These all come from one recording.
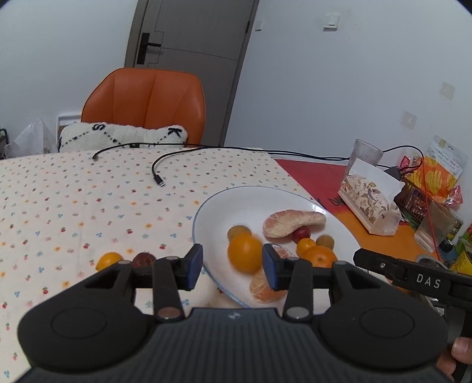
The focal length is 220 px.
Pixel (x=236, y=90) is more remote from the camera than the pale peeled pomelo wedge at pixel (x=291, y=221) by 1.370 m.
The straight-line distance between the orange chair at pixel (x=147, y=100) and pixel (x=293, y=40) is 0.925 m.
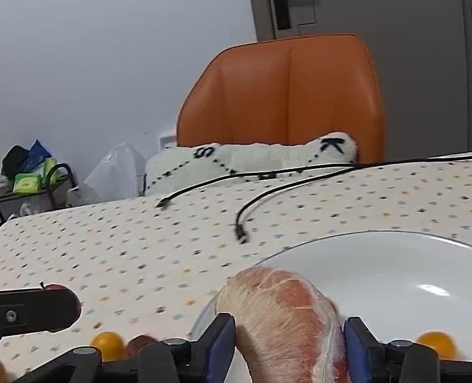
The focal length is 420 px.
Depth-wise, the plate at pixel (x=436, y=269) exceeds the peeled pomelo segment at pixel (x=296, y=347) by 0.141 m.
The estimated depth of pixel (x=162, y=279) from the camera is 0.371 m.
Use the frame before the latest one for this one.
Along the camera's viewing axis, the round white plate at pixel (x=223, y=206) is 0.273 m out.
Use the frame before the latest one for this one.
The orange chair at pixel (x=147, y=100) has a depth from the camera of 0.730 m.
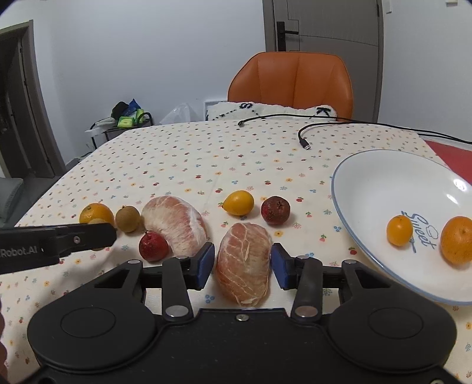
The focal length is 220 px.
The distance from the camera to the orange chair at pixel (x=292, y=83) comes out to 0.755 m.
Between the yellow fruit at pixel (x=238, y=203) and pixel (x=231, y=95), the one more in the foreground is the yellow fruit at pixel (x=238, y=203).
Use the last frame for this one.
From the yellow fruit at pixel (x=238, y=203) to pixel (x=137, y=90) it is 1.928 m.
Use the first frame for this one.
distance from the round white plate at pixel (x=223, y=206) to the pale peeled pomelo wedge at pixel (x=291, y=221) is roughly 0.088 m
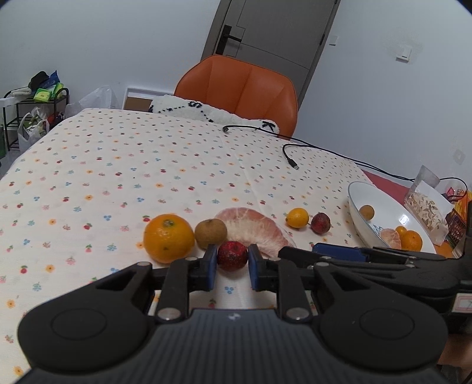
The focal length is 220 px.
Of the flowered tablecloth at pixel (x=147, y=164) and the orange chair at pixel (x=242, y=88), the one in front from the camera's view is the flowered tablecloth.
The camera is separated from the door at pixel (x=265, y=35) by 1.305 m.
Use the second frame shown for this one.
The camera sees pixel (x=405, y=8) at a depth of 1.459 m.
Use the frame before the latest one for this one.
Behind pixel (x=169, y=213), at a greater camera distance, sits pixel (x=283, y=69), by 0.553 m.
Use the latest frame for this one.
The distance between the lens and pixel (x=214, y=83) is 0.788 m.
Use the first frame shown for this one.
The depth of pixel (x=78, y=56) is 0.977 m.
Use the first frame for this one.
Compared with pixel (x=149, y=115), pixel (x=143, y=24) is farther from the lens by 0.303 m.
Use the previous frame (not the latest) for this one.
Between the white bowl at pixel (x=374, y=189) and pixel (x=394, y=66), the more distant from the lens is pixel (x=394, y=66).
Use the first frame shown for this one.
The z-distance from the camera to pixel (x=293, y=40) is 1.013 m.
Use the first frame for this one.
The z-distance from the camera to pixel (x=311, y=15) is 0.848 m.
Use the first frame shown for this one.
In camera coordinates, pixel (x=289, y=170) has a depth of 0.504 m.
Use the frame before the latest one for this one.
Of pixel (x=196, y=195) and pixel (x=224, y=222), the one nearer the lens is pixel (x=224, y=222).
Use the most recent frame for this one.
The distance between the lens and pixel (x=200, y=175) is 0.281 m.
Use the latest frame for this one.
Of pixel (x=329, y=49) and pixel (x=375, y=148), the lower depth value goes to pixel (x=375, y=148).
